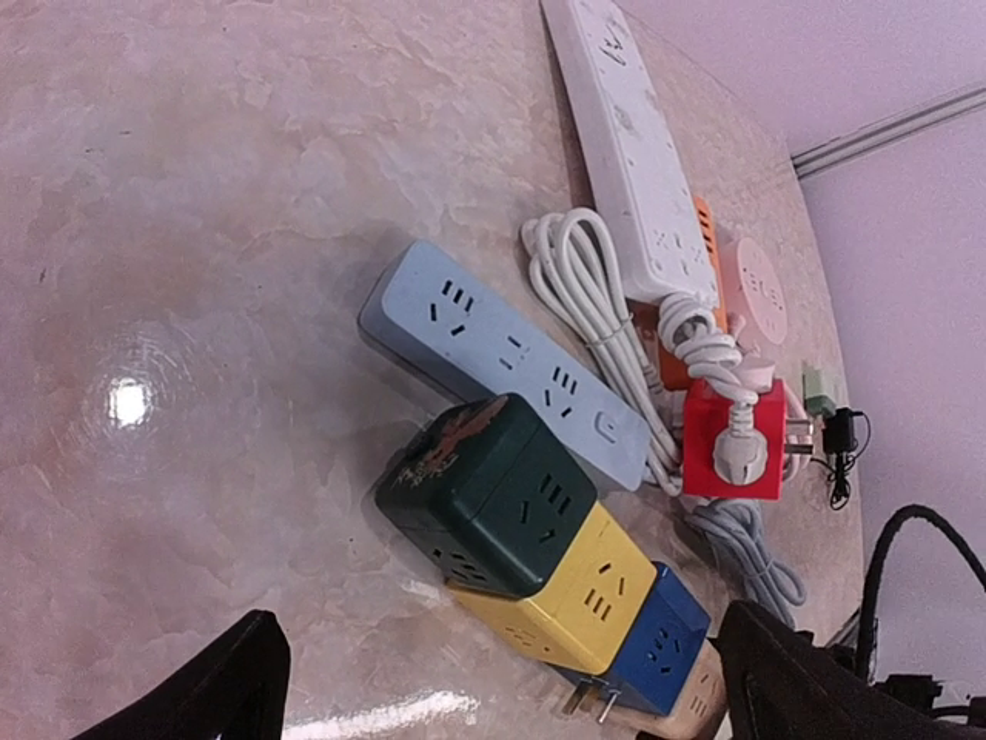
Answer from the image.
Q1. Say whether the arm needs to shift left or right to align with the yellow plastic socket cube at column 573, row 625.
A1. right

Q2. Say whether the arm needs to shift left or right to align with the pale blue power strip at column 429, row 309.
A2. left

Q3. Say whether the arm needs to shift left or right to align with the blue block at column 649, row 671.
A3. right

Q4. How far must the end effector move forward until its tips are level with the pale blue power strip at column 429, row 309? (Unit: centimetres) Just the number.
A4. 15.5

